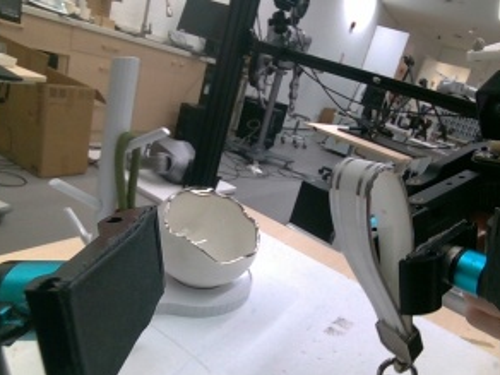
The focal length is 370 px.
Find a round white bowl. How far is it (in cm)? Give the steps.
Pixel: (209, 228)
Opposite edges: (207, 191), (213, 287)
Span in pixels = sqrt((213 - 207)^2 + (287 - 191)^2) = 96 px
Actual span: about 12.7 cm
Depth = focal length * actual span / span in pixels = 370 * 12.7 / 96 = 48.9 cm
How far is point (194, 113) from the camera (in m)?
3.19
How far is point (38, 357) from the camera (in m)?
0.32
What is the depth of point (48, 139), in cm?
195.1
